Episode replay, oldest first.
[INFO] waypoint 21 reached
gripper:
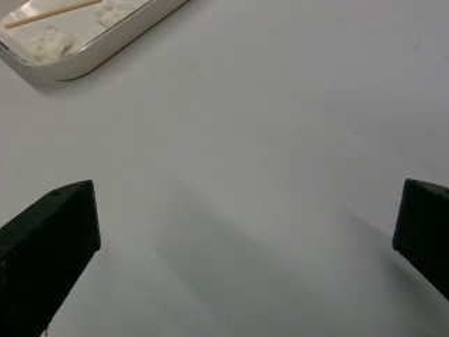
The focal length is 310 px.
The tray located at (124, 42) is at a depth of 7.6 inches.
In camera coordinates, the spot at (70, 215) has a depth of 2.9 inches.
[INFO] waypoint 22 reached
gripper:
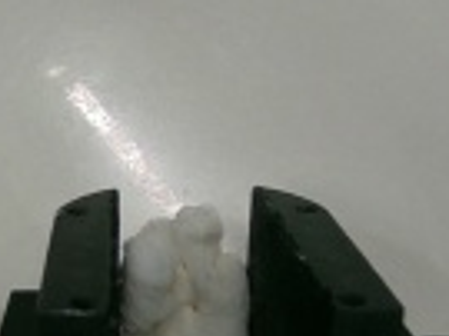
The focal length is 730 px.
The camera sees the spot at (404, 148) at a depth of 5.0 inches.
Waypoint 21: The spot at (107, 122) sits 6.4 inches from the camera.
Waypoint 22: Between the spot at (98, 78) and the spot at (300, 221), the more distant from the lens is the spot at (98, 78).
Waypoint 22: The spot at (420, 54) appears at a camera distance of 5.4 inches.
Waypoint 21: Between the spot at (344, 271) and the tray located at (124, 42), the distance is 7.1 inches.
